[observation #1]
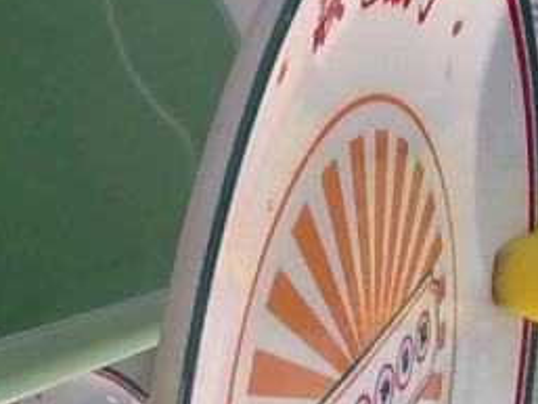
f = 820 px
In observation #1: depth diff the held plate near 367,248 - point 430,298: -0.035 m
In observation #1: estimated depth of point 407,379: 0.175 m
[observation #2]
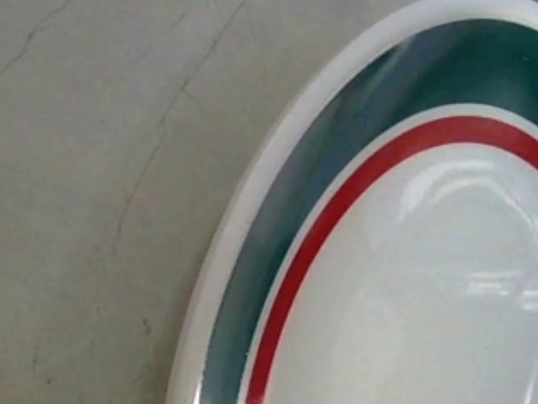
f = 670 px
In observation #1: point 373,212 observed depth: 0.153 m
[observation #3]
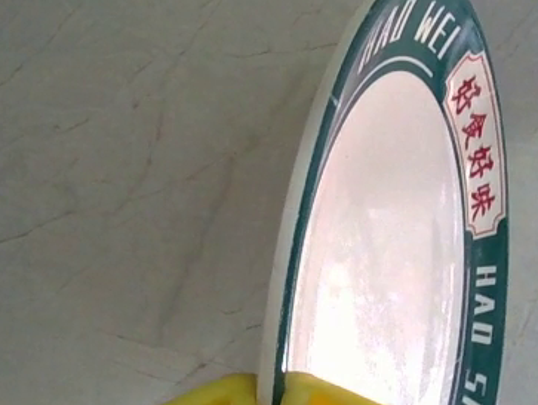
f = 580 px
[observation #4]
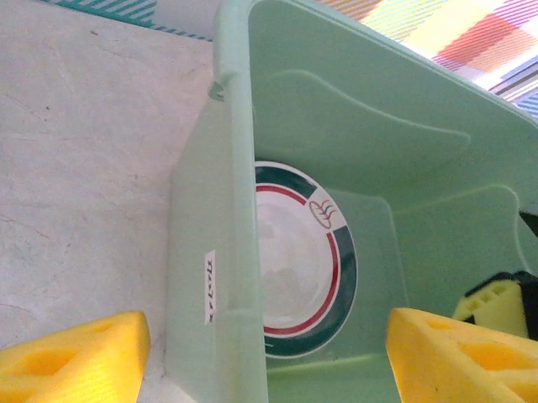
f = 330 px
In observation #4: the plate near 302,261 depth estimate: 0.319 m
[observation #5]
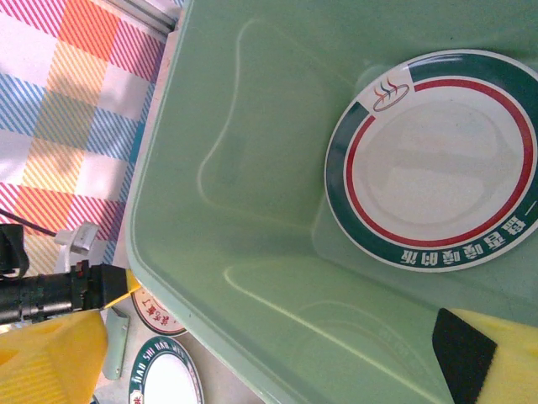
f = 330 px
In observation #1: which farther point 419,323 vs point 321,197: point 419,323
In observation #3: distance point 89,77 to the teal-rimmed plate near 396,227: 0.103 m
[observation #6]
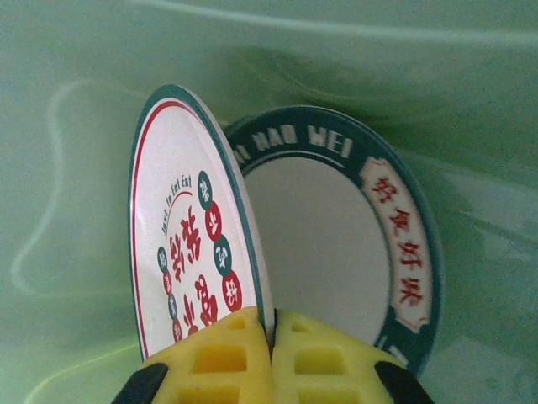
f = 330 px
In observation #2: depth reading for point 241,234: 0.090 m
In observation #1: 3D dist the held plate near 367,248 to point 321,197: 0.023 m
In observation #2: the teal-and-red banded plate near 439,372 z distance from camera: 0.139 m
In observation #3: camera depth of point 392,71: 0.146 m
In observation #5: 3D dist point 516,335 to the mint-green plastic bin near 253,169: 0.222 m
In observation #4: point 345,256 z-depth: 0.338 m
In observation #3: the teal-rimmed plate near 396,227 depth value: 0.176 m
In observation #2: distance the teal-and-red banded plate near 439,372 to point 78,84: 0.093 m
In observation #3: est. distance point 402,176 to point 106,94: 0.093 m
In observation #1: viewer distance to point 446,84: 0.175 m
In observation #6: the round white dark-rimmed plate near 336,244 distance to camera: 0.188 m
